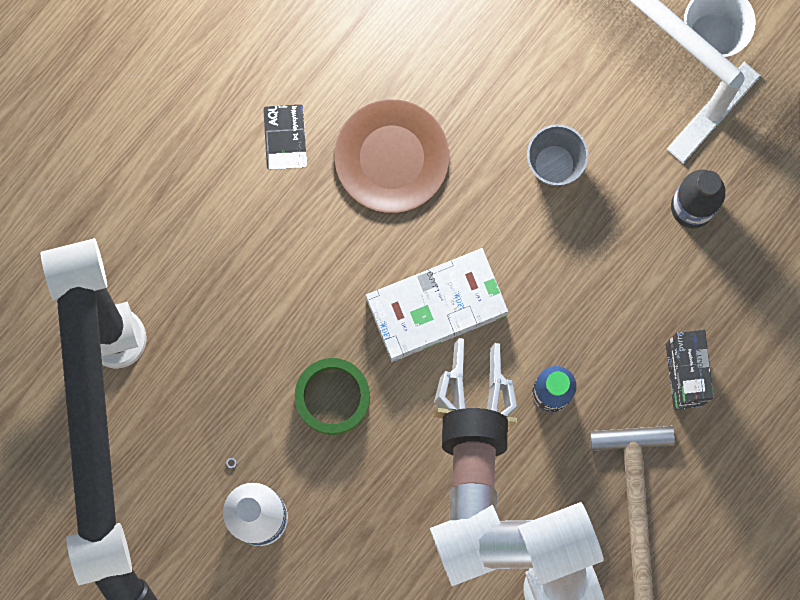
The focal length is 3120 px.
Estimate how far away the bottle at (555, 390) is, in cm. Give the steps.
True size ≈ 5.2 cm
Edge pixels: (540, 375), (568, 403)
Size in the image = sqrt((568 - 540)^2 + (403 - 375)^2) = 40 px
Distance from the camera = focal length * true size / size in the image = 3120 * 5.2 / 40 = 405.6 cm
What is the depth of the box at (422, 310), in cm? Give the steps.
True size ≈ 16.9 cm
Edge pixels: (378, 328), (495, 281)
Size in the image = sqrt((495 - 378)^2 + (328 - 281)^2) = 126 px
Distance from the camera = focal length * true size / size in the image = 3120 * 16.9 / 126 = 418.5 cm
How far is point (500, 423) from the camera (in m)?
3.85
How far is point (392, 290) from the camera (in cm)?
413.3
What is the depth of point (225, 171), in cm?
421.1
